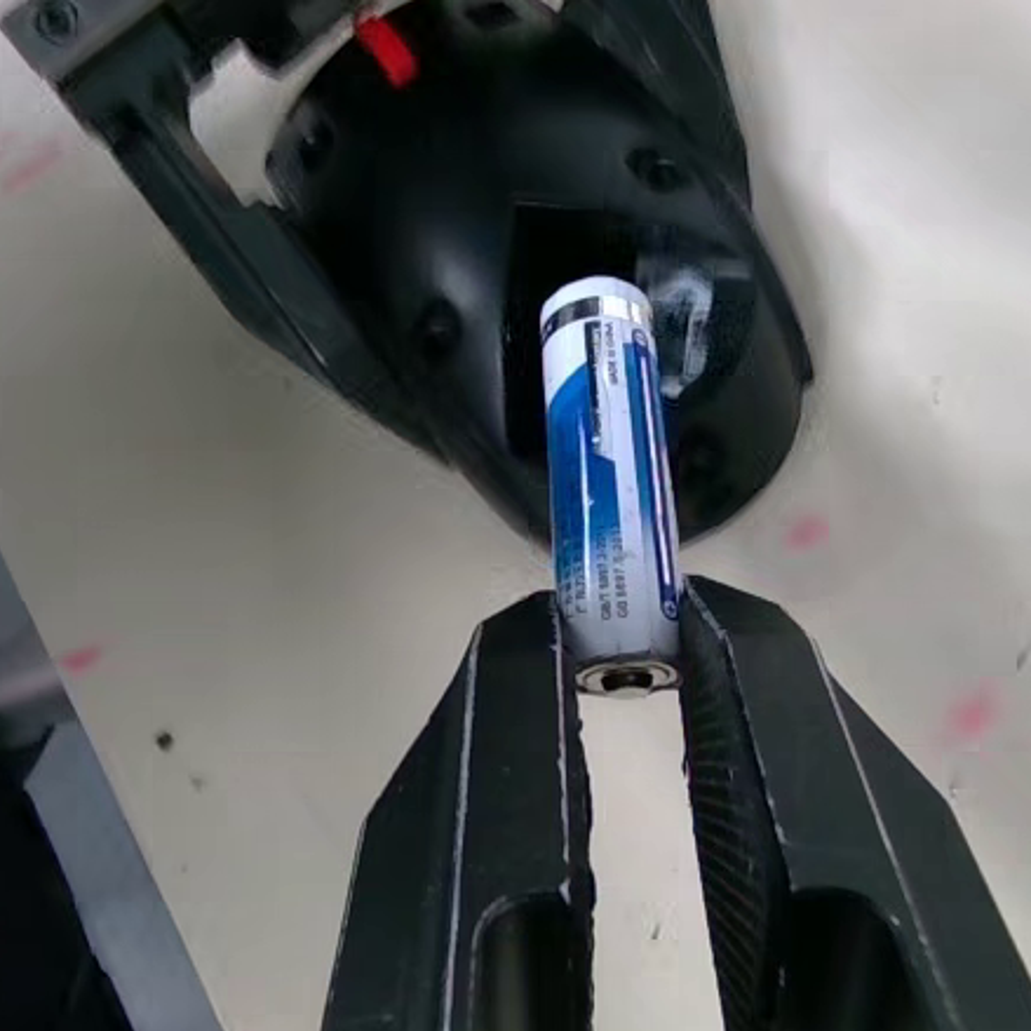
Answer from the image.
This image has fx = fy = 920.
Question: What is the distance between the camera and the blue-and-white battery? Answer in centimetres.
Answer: about 9.7 centimeters

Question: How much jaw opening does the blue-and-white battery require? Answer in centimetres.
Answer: about 1.3 centimeters

